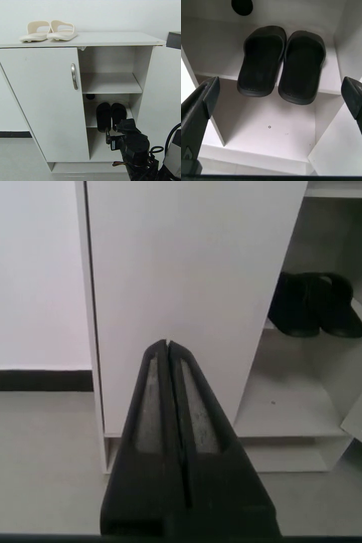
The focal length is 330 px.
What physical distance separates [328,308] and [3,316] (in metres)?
0.615

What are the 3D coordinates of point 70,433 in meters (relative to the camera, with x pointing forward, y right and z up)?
(0.694, -0.244, -0.157)

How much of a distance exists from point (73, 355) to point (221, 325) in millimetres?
408

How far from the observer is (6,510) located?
566mm

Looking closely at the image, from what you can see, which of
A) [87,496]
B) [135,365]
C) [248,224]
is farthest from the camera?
[87,496]

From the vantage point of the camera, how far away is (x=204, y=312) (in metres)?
0.425

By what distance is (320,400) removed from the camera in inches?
26.98

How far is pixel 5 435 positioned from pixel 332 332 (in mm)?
661

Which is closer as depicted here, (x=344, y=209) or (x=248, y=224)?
(x=248, y=224)

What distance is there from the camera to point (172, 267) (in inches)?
14.94

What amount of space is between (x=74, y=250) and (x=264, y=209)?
369 millimetres

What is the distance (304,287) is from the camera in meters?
0.597

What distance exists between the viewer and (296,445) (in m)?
0.754

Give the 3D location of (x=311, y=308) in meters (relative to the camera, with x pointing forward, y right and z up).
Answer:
(0.569, 0.212, 0.089)

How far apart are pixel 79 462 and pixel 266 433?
0.377 m

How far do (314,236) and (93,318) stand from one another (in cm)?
47.2

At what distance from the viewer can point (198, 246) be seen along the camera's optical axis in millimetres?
370

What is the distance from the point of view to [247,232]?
1.207ft

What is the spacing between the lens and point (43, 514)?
1.874 feet

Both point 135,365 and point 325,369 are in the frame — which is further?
point 325,369

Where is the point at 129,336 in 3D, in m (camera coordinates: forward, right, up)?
(0.429, -0.070, 0.034)

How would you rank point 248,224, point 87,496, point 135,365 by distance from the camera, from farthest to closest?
point 87,496 > point 135,365 > point 248,224

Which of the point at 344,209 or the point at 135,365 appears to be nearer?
the point at 135,365
